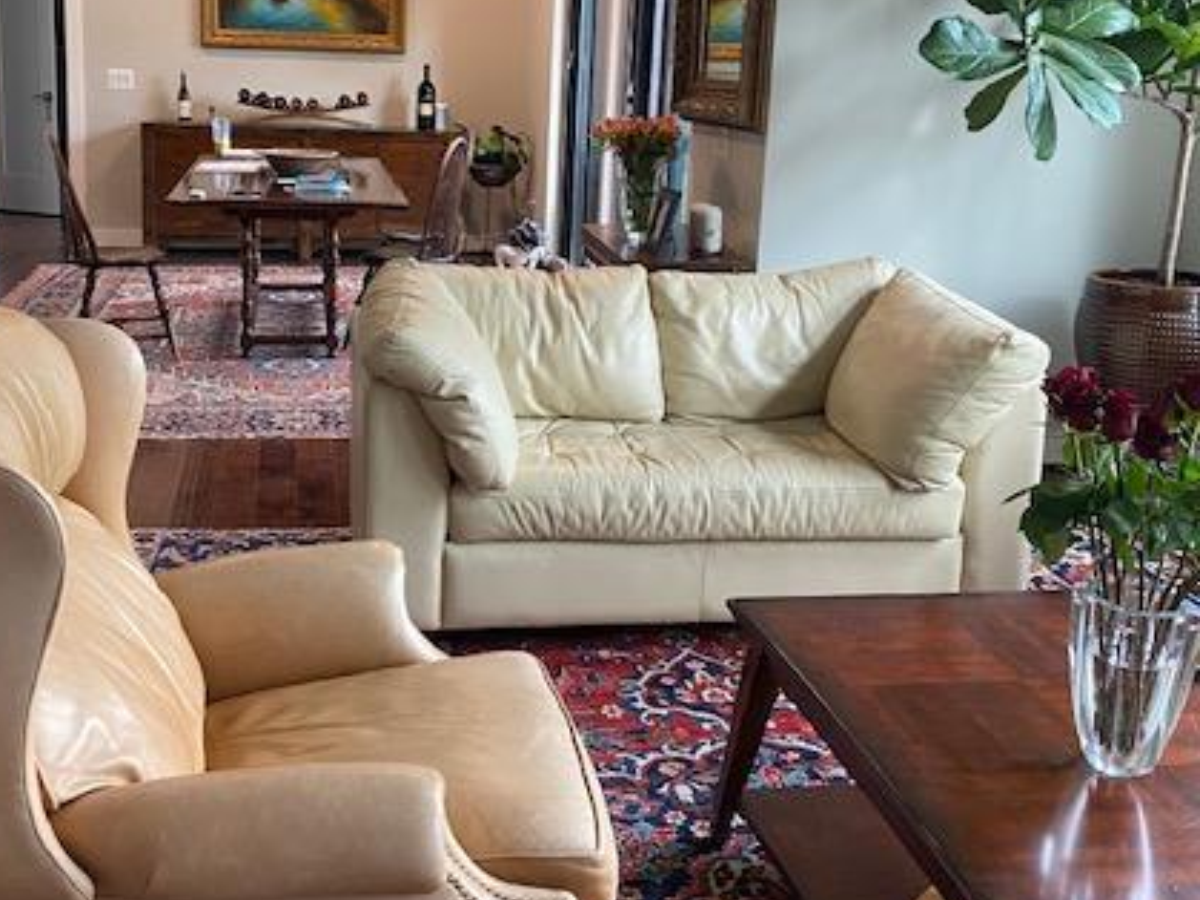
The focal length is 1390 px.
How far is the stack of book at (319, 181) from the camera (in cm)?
588.7
